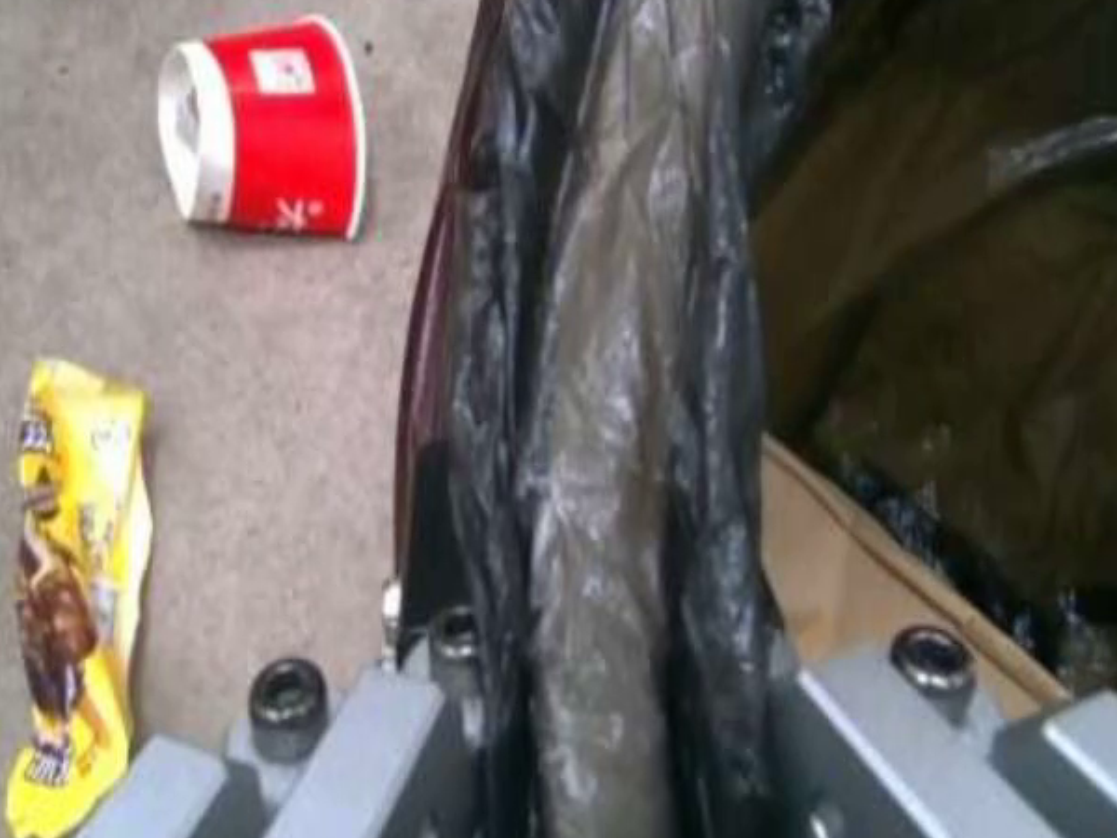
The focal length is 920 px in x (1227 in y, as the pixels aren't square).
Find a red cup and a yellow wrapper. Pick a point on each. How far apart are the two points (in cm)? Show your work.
Red cup: at (269, 129), depth ≈ 57.9 cm
Yellow wrapper: at (73, 581), depth ≈ 44.6 cm
Gap across the image ≈ 20.3 cm
Depth gap = 57.9 - 44.6 = 13.3 cm
Straight-line distance = √(gap across the image² + depth gap²) = √(20.3² + 13.3²) = 24.3 cm
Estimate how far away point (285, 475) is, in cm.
53.1
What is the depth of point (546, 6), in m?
0.126
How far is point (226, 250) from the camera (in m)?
0.624
